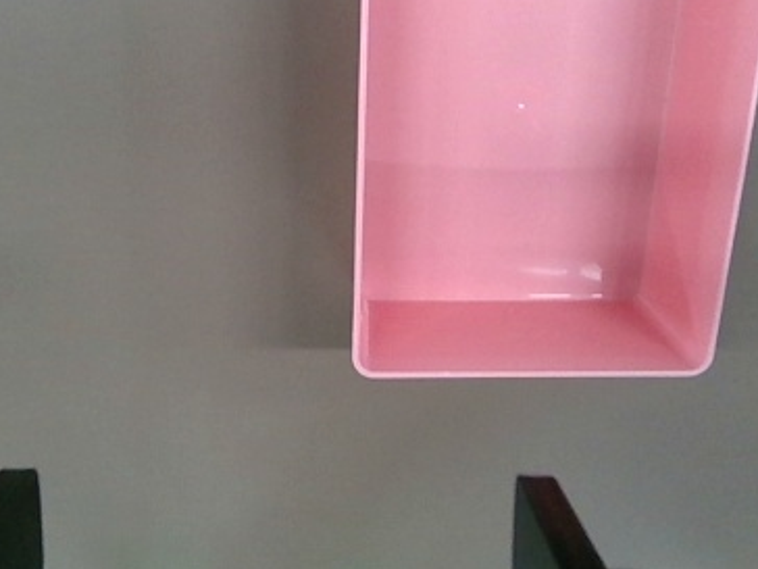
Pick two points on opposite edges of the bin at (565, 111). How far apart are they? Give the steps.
True size ≈ 25.4 cm
Opposite edges: (359, 113), (752, 125)
Size in pixels = √((752 − 359)² + (125 − 113)²) = 393 px
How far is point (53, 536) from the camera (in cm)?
67.5
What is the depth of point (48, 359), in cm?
62.6
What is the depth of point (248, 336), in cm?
62.6
